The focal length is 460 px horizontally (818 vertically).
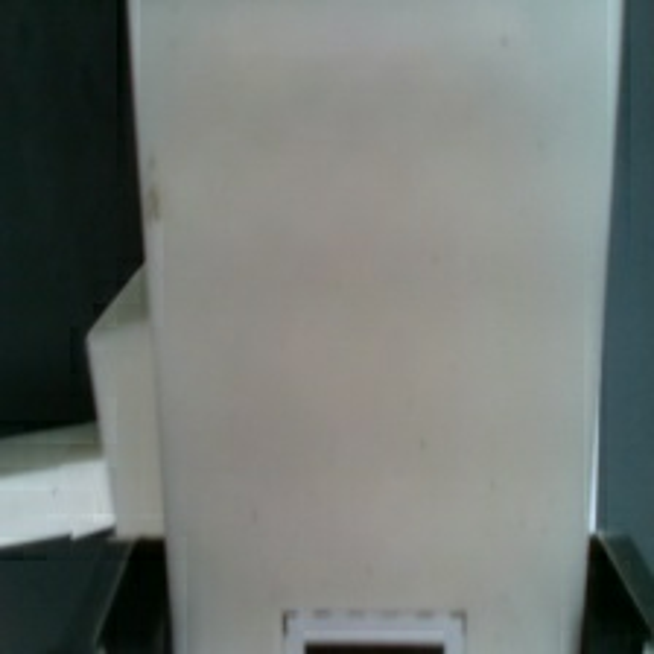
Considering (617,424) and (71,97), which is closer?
(71,97)

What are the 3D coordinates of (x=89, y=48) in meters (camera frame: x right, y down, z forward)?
(-0.116, -0.073, 0.221)

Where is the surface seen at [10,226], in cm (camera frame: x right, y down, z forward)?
(-16.1, -2.7, 23.2)

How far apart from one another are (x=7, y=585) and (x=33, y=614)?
0.02 metres

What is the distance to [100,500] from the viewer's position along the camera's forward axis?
0.803 ft

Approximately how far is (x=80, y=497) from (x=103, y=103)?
11.6 cm

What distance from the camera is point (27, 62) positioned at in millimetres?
220

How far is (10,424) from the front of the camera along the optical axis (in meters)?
0.25

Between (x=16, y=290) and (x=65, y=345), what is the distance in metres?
0.03

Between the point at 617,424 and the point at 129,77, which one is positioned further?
the point at 617,424

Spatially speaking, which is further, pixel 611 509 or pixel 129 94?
pixel 611 509

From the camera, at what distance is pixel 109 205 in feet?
0.76

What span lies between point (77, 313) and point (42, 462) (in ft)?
0.16

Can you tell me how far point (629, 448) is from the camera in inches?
10.40

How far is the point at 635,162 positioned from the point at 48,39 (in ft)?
0.96

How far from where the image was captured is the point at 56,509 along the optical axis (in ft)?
0.81

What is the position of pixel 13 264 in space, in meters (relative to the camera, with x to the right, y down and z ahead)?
(-0.162, -0.016, 0.235)

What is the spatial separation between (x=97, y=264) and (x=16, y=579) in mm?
115

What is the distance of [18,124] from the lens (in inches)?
8.84

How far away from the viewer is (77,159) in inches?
9.00

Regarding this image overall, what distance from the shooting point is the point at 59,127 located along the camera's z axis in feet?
0.74
